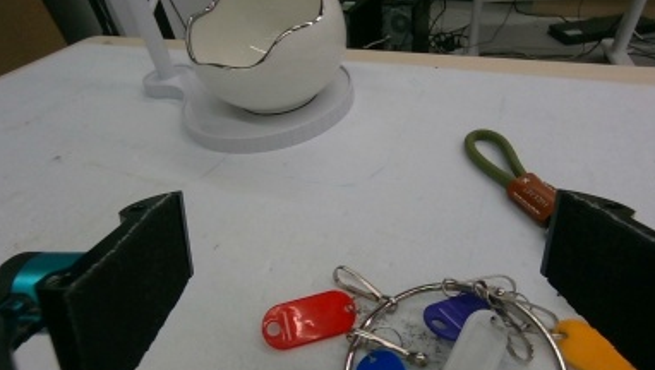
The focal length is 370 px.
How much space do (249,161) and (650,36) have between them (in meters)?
2.273

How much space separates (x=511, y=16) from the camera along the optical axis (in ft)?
7.102

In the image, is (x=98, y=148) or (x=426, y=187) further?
(x=98, y=148)

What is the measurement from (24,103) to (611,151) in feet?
2.006

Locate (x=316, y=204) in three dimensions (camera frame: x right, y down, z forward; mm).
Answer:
(-8, 14, 257)

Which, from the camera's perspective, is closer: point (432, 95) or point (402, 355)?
point (402, 355)

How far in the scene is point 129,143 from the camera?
13.80 inches

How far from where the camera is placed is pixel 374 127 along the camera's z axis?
12.57 inches

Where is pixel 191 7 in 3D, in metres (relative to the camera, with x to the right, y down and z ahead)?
(-0.797, -1.037, 2.174)

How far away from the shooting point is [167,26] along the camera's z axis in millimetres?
1359

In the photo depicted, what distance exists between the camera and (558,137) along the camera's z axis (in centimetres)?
27.9

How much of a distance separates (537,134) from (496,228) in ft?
0.358

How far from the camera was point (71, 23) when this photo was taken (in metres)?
2.028

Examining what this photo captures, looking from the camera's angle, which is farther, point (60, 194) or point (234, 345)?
point (60, 194)

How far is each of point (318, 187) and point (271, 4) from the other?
0.187 metres

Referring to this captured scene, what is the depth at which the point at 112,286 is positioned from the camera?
0.207ft

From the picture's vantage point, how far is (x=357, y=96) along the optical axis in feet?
1.188
